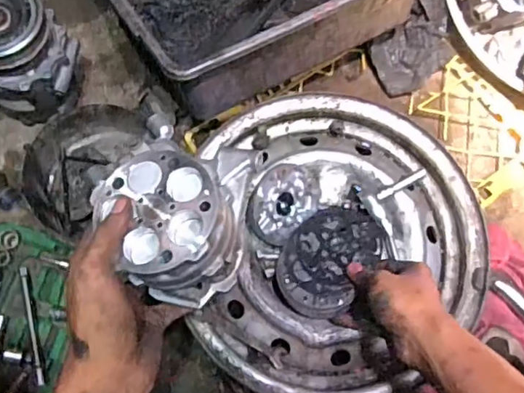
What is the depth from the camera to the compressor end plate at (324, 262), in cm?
62.1
